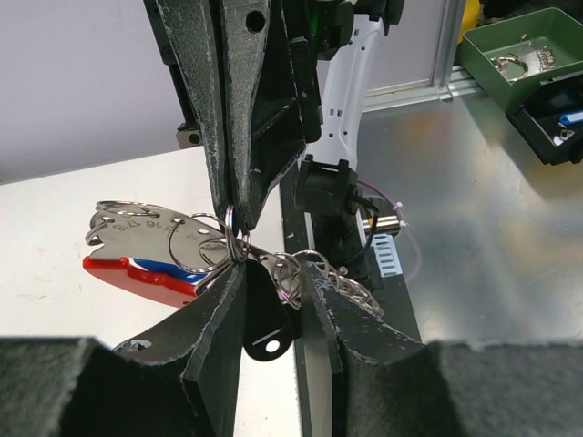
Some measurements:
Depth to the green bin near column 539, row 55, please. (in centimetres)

76.8 centimetres.

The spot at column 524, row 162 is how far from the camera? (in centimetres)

64.2 centimetres.

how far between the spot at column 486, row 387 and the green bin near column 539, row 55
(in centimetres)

92.8 centimetres.

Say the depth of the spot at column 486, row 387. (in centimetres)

3.2 centimetres.

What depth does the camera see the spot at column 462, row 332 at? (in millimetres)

506 millimetres.

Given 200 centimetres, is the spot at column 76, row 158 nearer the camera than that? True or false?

True.

